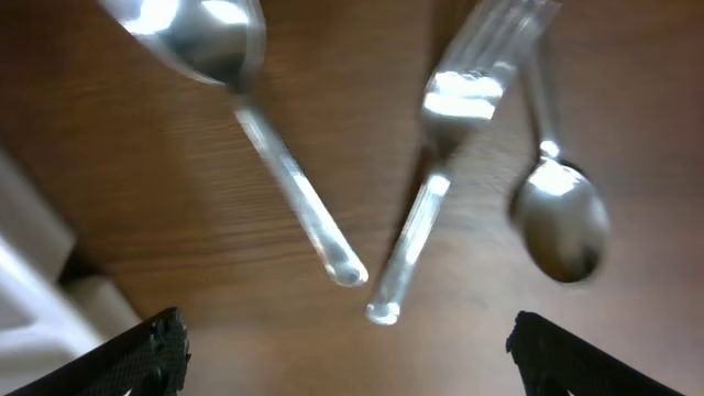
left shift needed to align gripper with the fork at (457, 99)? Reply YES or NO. NO.
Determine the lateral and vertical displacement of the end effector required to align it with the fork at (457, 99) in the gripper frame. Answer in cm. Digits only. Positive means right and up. (4.6, 4.6)
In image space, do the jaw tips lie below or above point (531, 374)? Above.
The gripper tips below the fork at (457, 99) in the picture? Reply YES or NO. YES.
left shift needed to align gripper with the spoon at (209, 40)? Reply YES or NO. YES.
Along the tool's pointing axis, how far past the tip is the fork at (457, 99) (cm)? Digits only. 8.4
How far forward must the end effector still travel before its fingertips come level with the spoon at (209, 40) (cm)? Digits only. 7.8
